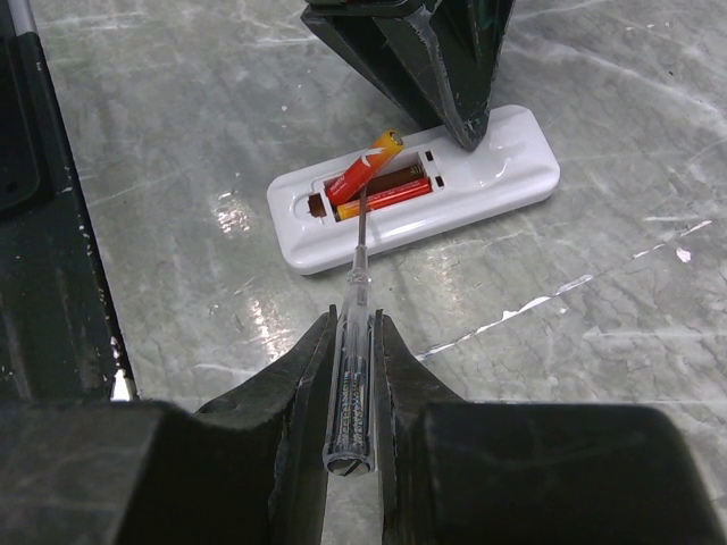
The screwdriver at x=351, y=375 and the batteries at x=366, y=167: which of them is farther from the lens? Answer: The batteries, it's more distant.
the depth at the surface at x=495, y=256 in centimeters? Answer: About 20.9 cm from the camera.
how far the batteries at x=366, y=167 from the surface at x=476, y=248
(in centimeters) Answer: About 6.6 cm, straight-line.
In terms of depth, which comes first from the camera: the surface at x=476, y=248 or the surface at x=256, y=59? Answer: The nearer one is the surface at x=476, y=248.
